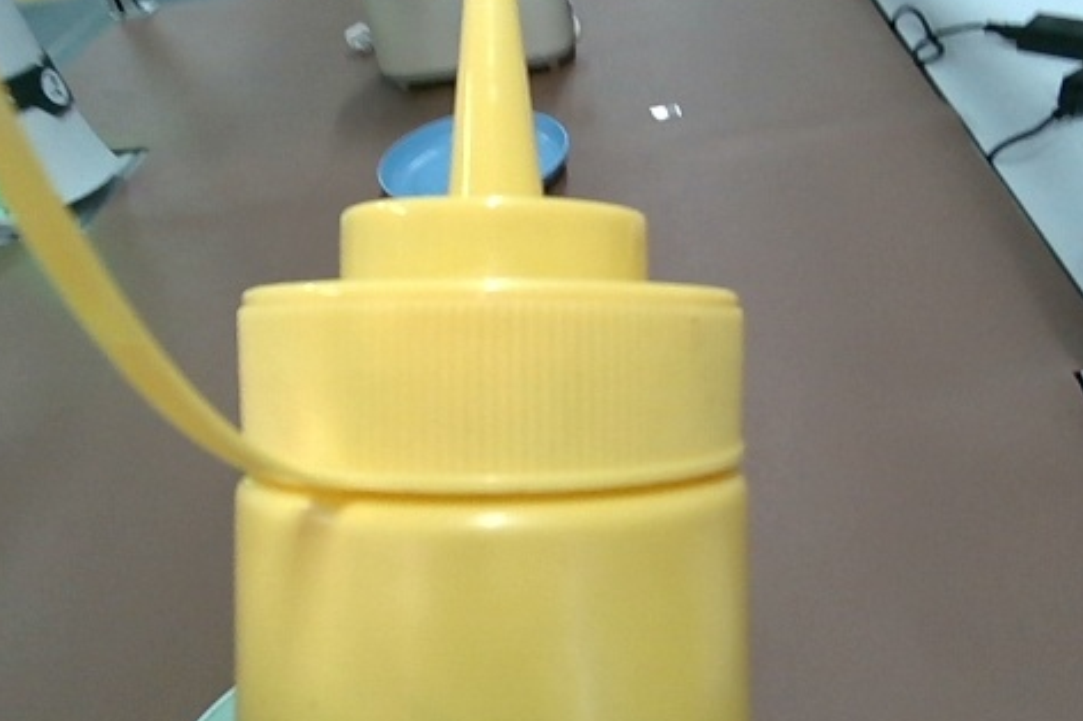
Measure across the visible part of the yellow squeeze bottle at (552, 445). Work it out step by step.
Physical span ≈ 5.0 cm
Opposite edges: (258, 445), (739, 445)
Span in the image = 739 − 258 = 481 px
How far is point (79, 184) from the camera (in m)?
1.003
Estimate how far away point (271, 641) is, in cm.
8.6
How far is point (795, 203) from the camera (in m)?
0.815
